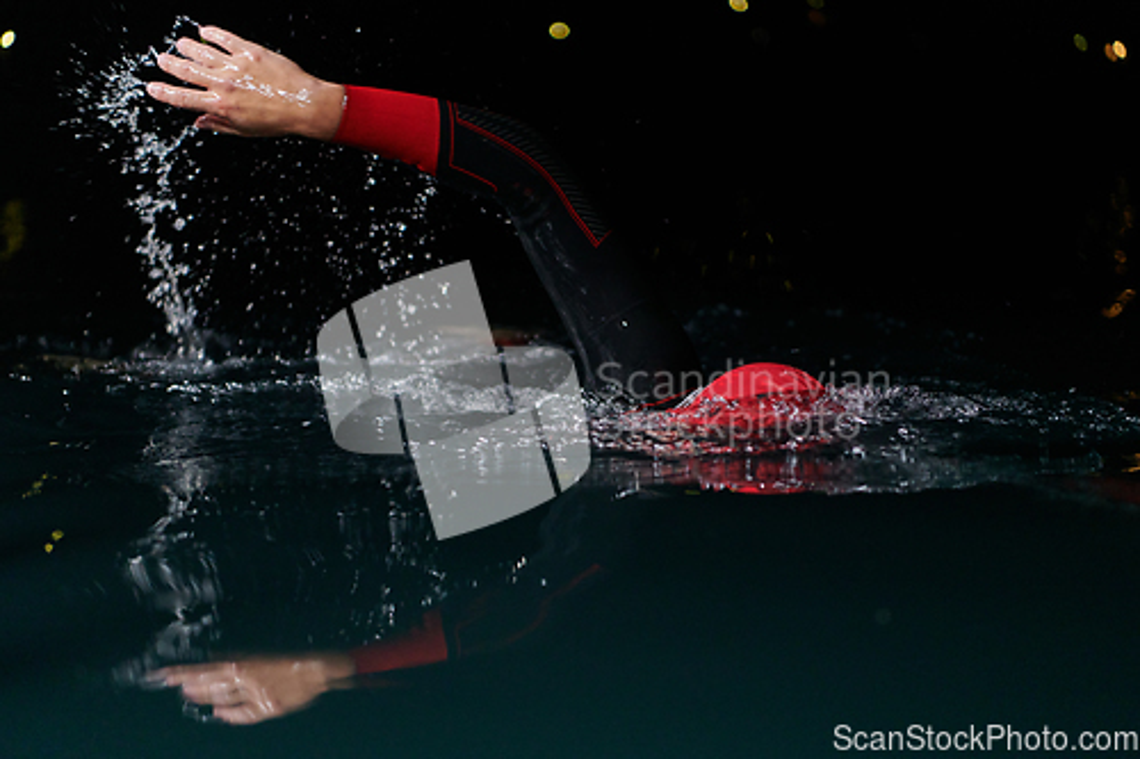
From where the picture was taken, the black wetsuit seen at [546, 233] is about 1.45 meters away.
